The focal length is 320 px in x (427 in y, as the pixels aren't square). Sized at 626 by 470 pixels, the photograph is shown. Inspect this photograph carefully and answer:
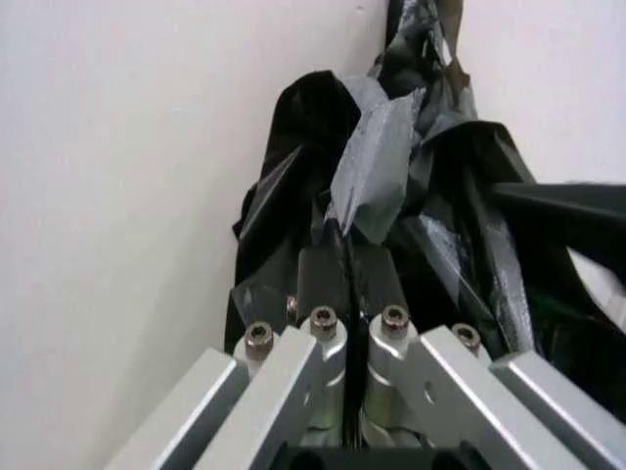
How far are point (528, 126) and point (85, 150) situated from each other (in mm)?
427

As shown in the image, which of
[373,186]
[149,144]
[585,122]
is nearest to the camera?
[373,186]

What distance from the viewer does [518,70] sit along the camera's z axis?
0.334m

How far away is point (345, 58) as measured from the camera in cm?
26.3

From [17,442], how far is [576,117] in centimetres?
60.5

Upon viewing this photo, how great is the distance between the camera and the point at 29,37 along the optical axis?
188 mm

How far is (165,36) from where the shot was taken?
0.701 ft

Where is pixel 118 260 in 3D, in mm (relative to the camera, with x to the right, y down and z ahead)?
(-144, 14, 234)

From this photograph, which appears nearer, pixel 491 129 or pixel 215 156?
pixel 491 129

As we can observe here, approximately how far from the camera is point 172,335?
0.262 meters

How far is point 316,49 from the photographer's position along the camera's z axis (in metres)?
0.253

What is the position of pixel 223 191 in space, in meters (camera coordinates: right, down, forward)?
(-0.071, -0.027, 0.251)

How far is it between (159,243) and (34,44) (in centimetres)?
11.6

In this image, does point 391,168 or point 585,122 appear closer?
point 391,168

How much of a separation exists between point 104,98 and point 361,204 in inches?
7.42

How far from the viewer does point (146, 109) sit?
0.717 ft

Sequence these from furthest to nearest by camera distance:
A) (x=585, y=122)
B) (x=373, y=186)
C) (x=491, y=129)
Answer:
(x=585, y=122), (x=491, y=129), (x=373, y=186)

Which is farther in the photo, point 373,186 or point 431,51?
point 431,51

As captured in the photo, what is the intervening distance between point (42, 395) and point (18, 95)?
0.161 m

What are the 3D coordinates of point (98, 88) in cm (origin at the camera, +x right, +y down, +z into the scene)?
(-14.1, -7.3, 20.6)

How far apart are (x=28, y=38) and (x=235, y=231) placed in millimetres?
155

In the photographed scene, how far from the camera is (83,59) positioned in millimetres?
200

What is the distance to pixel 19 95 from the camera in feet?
0.632
